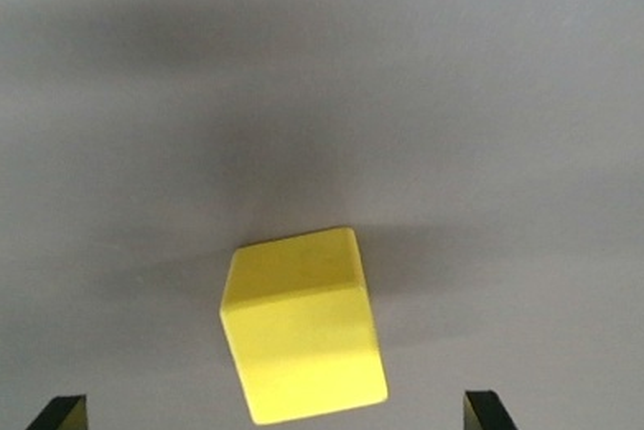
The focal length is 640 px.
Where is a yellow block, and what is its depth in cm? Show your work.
Pixel: (302, 327)
Endpoints: (281, 240), (317, 416)
Size in the image = sqrt((317 - 281)^2 + (416 - 240)^2) = 180 px
Real size: about 6.7 cm
Depth = focal length * real size / size in the image = 640 * 6.7 / 180 = 23.8 cm
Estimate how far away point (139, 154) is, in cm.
25.0
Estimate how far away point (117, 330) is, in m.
0.27
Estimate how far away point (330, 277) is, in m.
0.22
